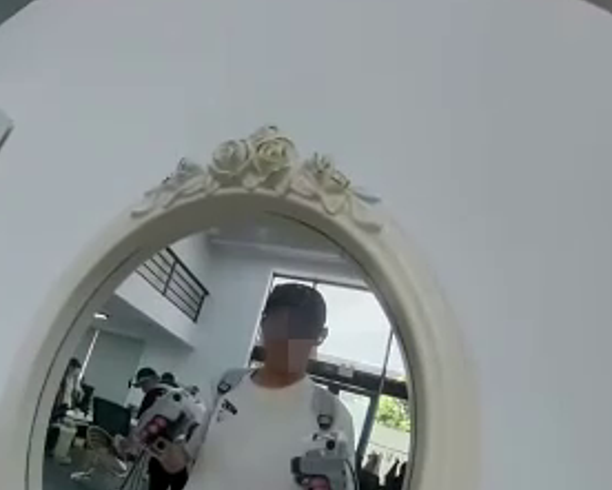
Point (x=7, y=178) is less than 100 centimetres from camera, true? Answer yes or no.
yes
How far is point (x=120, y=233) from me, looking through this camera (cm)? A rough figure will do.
The camera is 40 centimetres from point (x=120, y=233).
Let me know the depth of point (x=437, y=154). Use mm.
Around 416 millimetres.
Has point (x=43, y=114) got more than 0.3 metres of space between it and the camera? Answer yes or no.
yes
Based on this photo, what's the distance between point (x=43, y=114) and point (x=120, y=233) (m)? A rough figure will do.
About 0.63 metres, straight-line.
